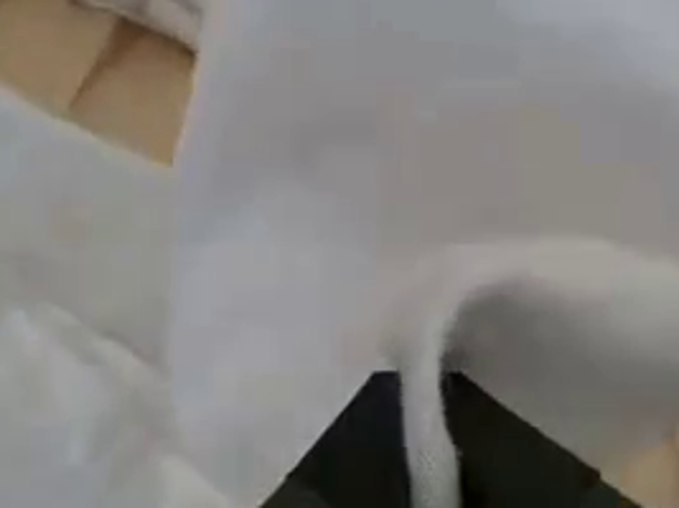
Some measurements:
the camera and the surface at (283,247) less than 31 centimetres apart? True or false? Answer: true
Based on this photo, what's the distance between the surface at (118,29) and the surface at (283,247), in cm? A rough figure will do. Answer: 26 centimetres
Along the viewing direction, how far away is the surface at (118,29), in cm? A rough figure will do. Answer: 37 centimetres
